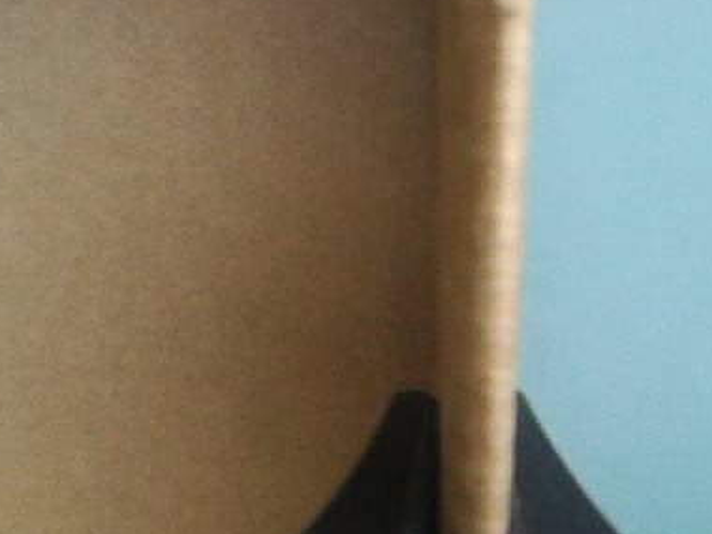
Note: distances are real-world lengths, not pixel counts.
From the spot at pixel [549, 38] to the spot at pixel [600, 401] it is 10.2 centimetres.
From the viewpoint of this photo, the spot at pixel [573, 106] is 25.0 centimetres away.
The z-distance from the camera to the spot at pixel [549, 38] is 24.8 centimetres.
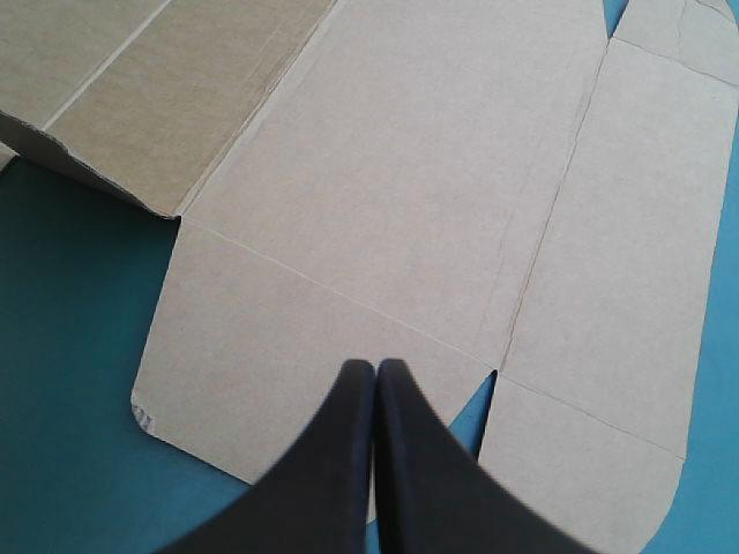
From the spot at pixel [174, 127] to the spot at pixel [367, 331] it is 16.5 centimetres.
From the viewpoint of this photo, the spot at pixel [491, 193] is 34.3 centimetres away.
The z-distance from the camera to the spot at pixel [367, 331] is 29.5 centimetres.
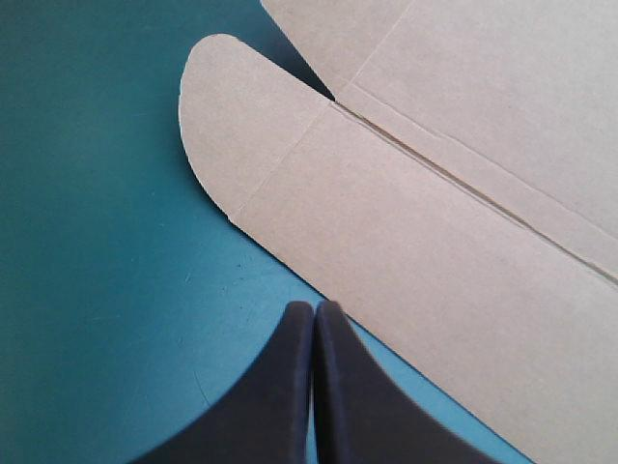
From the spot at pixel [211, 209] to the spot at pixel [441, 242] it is 14.0 centimetres.
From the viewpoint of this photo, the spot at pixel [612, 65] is 36.3 centimetres away.
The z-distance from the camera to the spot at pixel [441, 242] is 28.6 centimetres.
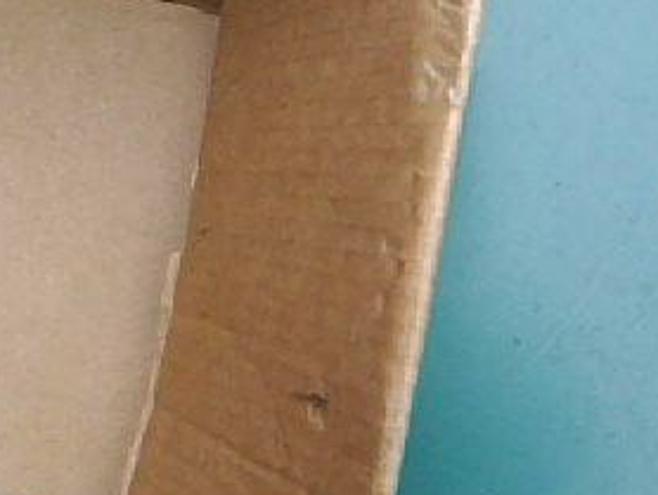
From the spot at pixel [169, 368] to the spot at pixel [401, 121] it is 11.0 centimetres.
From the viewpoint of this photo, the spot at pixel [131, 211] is 28.3 centimetres away.
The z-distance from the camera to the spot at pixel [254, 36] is 25.3 centimetres.
